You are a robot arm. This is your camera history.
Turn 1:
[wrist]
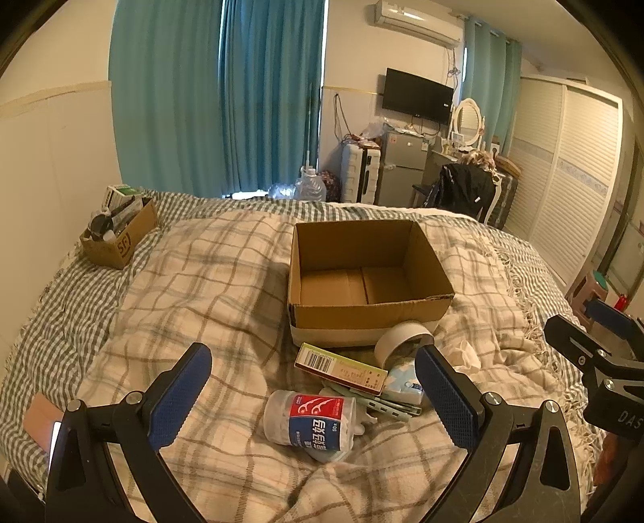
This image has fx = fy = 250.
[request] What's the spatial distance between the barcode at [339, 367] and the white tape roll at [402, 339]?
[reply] 8.4 cm
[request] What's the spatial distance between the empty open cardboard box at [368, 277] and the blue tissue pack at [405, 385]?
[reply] 23.8 cm
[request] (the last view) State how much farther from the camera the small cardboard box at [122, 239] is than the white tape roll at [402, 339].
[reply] 19.4 cm
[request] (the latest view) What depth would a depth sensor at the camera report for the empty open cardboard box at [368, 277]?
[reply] 46.1 cm
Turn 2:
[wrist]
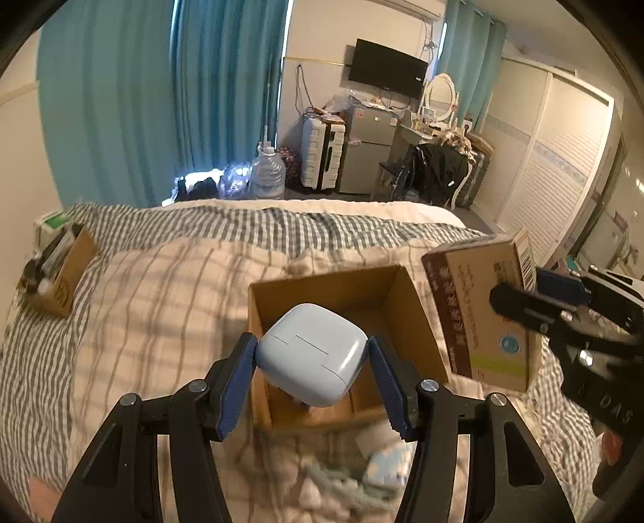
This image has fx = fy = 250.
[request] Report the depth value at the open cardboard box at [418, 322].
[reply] 30.2 cm
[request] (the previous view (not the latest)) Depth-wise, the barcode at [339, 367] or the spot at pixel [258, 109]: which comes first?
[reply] the barcode at [339, 367]
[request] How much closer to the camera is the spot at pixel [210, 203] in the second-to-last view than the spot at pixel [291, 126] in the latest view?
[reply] 131.0 cm
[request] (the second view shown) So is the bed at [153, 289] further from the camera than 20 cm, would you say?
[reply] yep
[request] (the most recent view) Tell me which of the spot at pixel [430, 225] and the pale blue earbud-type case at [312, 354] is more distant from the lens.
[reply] the spot at pixel [430, 225]
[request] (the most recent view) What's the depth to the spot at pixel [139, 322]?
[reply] 29.1 cm
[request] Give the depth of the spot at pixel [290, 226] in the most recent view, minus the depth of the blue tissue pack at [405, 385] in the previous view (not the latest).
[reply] 28.5 cm
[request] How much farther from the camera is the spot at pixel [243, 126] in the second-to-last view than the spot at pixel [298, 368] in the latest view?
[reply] 191.6 cm
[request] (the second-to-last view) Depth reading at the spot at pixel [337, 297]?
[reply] 43.2 cm
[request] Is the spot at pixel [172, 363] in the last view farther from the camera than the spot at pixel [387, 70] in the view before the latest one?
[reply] nope
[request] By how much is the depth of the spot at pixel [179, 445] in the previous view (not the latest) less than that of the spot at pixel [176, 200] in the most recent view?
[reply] 153.2 cm
